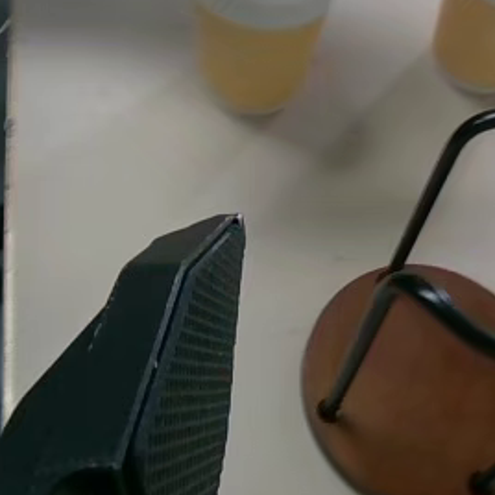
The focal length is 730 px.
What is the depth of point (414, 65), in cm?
42.2
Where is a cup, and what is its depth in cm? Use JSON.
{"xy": [261, 13], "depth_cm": 31.5}
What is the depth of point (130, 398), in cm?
6.3
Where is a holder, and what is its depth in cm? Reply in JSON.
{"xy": [451, 399], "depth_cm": 29.8}
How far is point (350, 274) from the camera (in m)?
0.334
